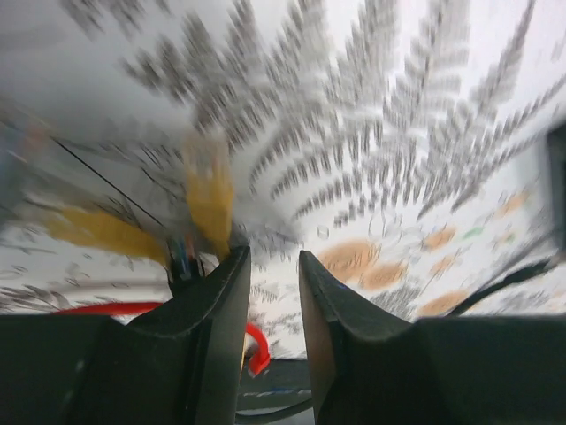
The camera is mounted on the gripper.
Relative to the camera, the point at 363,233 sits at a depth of 16.4 cm.
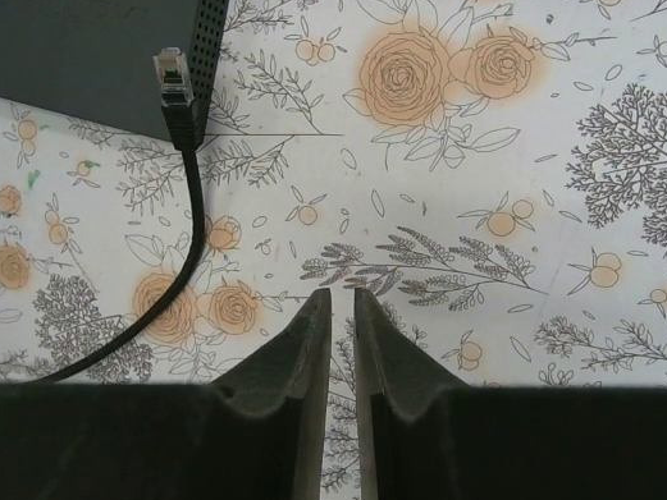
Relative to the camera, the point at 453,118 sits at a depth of 21.6 cm.
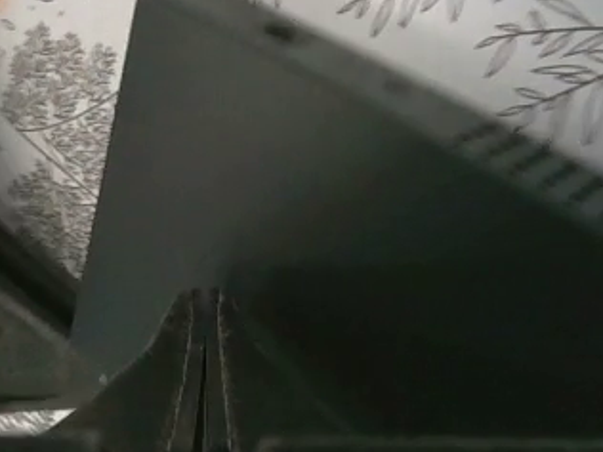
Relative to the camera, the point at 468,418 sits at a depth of 13.2 cm.
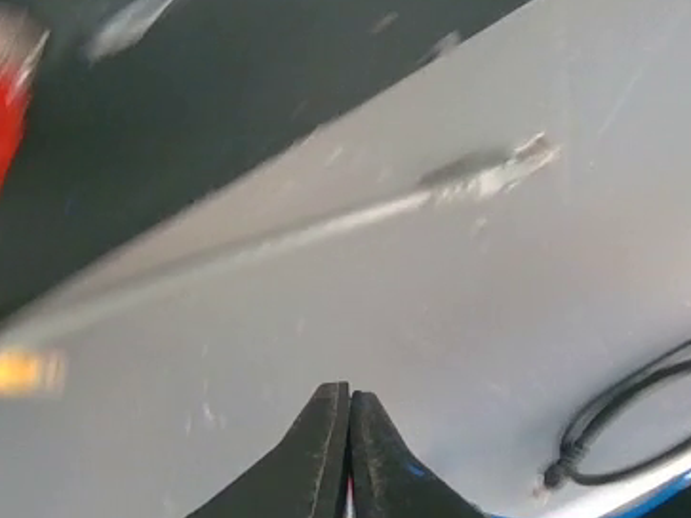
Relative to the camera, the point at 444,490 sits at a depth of 8.9 cm.
